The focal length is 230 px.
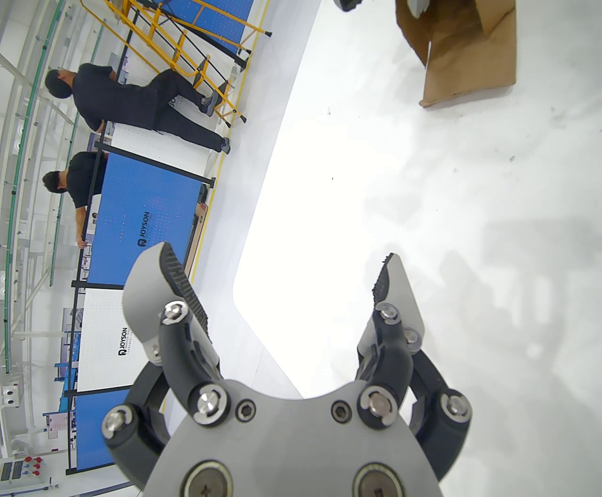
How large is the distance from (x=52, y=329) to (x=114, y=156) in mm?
3997

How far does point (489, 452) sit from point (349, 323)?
0.157 m

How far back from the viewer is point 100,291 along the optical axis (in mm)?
2287

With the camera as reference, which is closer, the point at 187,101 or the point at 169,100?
the point at 169,100

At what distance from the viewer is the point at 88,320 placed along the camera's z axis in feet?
7.426

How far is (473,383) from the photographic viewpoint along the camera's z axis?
169 millimetres

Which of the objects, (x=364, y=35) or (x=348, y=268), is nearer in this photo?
(x=348, y=268)

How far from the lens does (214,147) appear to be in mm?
2427

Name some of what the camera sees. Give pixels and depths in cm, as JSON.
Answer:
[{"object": "carton", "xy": [466, 52], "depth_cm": 19.5}]

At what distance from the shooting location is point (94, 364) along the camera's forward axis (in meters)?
2.354

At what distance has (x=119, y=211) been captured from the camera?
224.2 cm

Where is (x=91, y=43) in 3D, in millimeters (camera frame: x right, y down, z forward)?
(-3779, -3953, 3698)

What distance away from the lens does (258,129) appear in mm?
1986

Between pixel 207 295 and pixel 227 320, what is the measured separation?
1.778 feet

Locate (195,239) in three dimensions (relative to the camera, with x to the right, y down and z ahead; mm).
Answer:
(-1204, -182, 2782)

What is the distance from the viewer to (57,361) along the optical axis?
3852 millimetres

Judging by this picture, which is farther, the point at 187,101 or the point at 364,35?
the point at 187,101

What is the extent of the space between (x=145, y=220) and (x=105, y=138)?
84.6 centimetres
